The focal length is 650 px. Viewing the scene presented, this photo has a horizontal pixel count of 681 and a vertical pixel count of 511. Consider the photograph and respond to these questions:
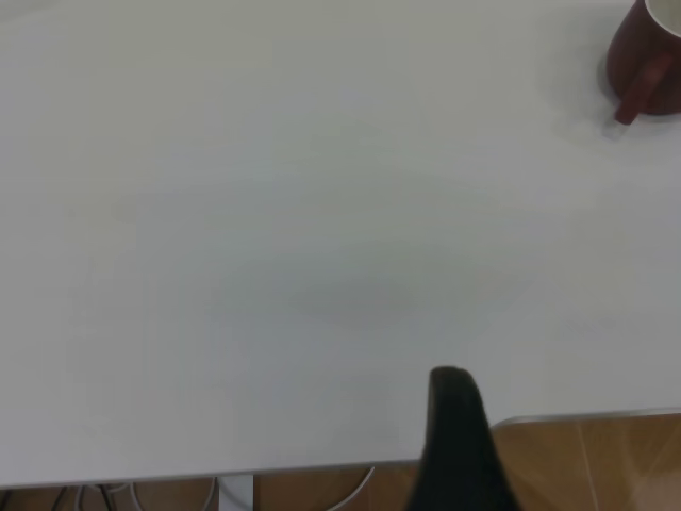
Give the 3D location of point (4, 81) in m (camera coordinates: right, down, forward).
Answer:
(-0.306, -0.163, 0.588)

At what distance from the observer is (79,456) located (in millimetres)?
449

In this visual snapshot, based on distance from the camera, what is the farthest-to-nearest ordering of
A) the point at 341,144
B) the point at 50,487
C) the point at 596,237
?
the point at 341,144 > the point at 596,237 > the point at 50,487

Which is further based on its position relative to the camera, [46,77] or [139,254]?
[46,77]

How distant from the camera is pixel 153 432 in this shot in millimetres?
455

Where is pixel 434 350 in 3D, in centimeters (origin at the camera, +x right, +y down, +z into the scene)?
(6.4, 6.4, 47.6)

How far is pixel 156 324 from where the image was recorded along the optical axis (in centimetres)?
48.8

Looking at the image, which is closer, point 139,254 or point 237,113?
point 139,254

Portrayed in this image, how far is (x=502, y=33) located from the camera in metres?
0.600

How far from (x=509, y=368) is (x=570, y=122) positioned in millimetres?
226

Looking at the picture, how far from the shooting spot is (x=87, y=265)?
510mm

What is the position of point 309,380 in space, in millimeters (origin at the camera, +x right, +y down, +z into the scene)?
(-28, 84, 468)

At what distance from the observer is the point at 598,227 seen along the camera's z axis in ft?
1.693

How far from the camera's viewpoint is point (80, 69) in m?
0.591

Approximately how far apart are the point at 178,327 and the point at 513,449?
86.3 centimetres

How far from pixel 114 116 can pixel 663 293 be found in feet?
1.538

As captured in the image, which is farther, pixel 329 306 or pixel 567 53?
pixel 567 53

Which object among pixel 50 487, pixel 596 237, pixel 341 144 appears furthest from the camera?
pixel 341 144

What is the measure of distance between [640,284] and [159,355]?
1.187 feet

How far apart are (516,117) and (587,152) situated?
0.216 ft

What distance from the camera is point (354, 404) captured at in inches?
18.14

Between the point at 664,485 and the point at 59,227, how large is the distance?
1.095 metres

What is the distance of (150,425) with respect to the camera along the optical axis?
0.457 metres
